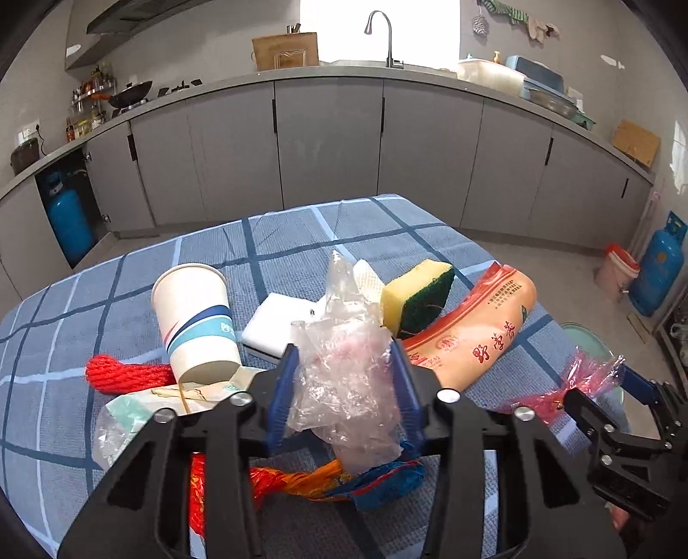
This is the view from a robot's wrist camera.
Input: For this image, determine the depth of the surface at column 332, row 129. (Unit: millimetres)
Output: 938
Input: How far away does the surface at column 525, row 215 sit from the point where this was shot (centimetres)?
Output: 110
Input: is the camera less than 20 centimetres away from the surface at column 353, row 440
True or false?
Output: True
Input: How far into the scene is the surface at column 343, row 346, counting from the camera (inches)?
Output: 4
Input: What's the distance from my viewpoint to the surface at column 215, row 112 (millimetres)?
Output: 870
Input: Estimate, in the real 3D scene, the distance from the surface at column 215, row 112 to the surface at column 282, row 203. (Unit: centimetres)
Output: 54
